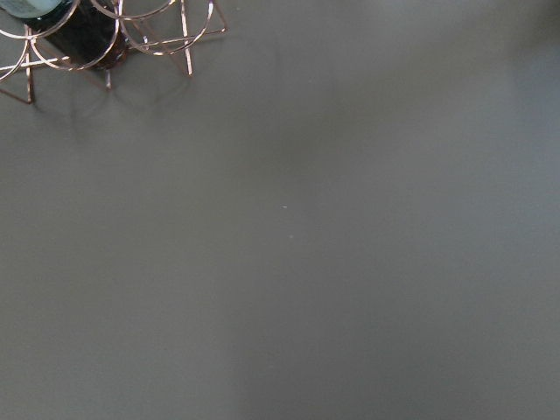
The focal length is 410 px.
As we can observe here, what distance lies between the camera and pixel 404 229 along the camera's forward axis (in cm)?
37.4

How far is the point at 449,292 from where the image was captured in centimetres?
36.6

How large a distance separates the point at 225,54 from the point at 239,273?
8.47 inches

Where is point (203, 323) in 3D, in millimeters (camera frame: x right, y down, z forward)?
(-71, 103, 376)

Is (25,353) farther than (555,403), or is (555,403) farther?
(25,353)

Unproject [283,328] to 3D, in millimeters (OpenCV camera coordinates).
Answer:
(3, 106, 370)

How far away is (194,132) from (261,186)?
0.09 meters

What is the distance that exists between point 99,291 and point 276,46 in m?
0.29

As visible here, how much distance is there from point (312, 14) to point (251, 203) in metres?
0.20

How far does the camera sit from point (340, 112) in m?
0.39

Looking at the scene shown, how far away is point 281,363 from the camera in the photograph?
36.7 centimetres

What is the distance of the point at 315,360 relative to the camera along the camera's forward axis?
365 mm

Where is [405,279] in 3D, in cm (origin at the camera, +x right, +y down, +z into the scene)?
(11.3, 6.1, 36.9)

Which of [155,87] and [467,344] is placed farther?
[155,87]

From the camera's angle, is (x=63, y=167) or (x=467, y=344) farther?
(x=63, y=167)

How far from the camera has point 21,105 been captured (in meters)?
0.41

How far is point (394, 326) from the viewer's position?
365 mm

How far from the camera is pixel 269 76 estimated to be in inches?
15.68

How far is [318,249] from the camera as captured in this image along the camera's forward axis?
0.38 metres

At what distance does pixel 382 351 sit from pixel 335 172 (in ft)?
0.55

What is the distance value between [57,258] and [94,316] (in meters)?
0.07
